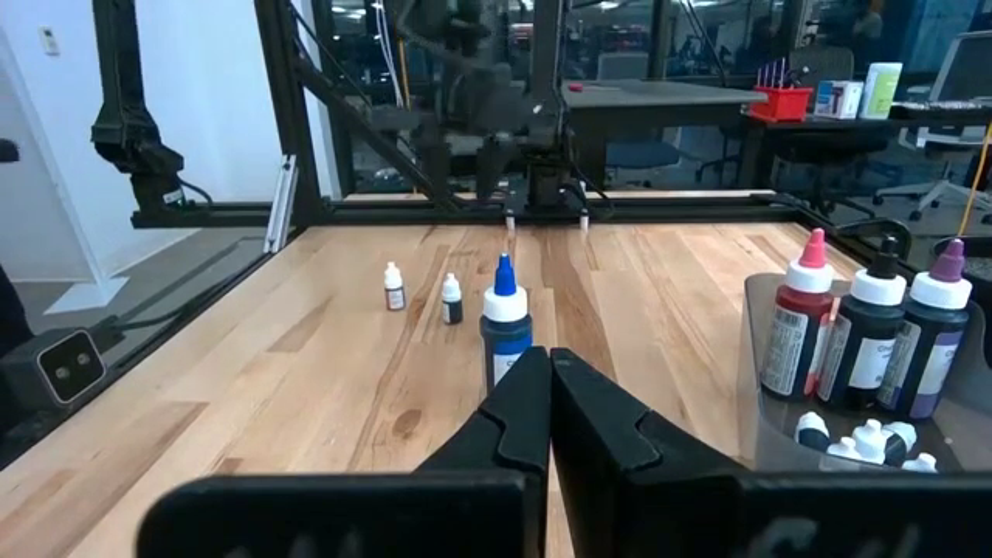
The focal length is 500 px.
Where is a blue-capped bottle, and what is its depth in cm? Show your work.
Pixel: (504, 323)
Endpoints: (481, 323), (531, 319)
Size in the image = √((531 − 481)² + (323 − 319)²) = 50 px
True size ≈ 3.1 cm
Depth = focal length × true size / size in the image = 500 × 3.1 / 50 = 31.0 cm
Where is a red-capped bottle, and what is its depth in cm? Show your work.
Pixel: (803, 299)
Endpoints: (784, 397), (820, 229)
Size in the image = √((820 − 784)² + (397 − 229)²) = 172 px
True size ≈ 11.8 cm
Depth = focal length × true size / size in the image = 500 × 11.8 / 172 = 34.3 cm
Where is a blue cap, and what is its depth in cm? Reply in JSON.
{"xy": [504, 287], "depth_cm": 31.3}
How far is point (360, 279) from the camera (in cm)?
58.4
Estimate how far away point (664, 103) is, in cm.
103.5
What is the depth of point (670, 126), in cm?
105.0
